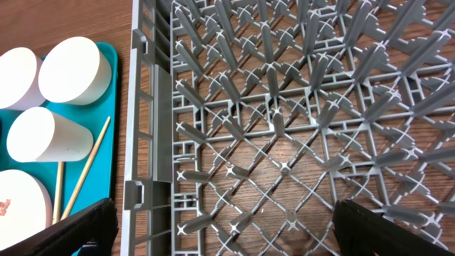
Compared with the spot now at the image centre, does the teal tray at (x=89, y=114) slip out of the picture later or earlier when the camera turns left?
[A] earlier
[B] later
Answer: B
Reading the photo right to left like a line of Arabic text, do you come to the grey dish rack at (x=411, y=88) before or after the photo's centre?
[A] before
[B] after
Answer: A
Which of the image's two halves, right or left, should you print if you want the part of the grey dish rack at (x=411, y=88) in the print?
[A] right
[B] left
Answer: A
